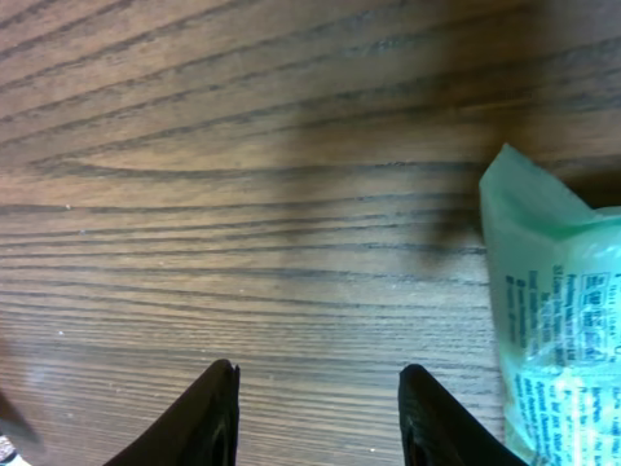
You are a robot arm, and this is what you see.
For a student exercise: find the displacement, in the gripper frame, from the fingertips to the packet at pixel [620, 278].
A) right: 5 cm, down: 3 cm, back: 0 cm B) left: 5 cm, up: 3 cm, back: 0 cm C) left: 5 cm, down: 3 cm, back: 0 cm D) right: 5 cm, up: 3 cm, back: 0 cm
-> D
